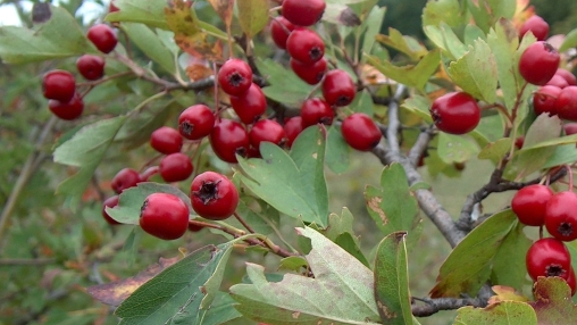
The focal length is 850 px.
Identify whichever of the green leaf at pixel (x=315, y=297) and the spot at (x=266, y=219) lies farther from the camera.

Between the green leaf at pixel (x=315, y=297) and the spot at (x=266, y=219), the one lying at greater depth is the spot at (x=266, y=219).

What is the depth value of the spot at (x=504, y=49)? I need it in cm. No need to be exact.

From the viewpoint of this photo, the spot at (x=504, y=49) is 17 cm away.

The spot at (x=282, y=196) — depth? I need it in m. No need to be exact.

Measured from the camera, the spot at (x=282, y=196) is 0.17 m away.

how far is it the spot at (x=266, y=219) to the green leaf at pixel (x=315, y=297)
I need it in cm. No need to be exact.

The spot at (x=266, y=219) and the green leaf at pixel (x=315, y=297) sit about 5 cm from each other.

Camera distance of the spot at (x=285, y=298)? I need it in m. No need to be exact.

The camera is separated from the spot at (x=285, y=298) by 0.13 m.

